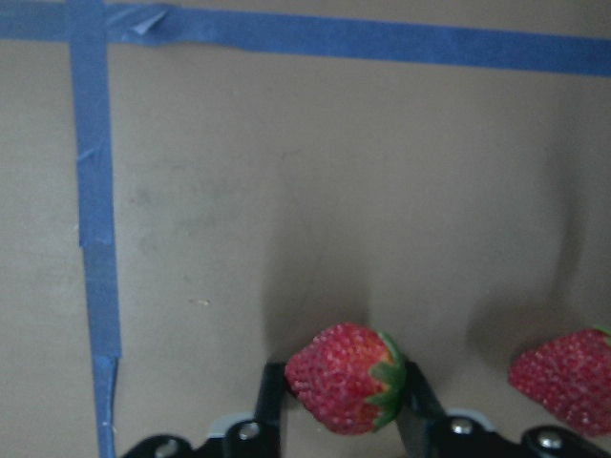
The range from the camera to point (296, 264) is 0.139 m.
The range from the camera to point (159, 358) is 0.147 m.
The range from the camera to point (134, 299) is 0.141 m.
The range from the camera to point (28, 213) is 0.132 m.
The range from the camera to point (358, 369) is 0.129 m.
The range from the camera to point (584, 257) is 0.141 m.
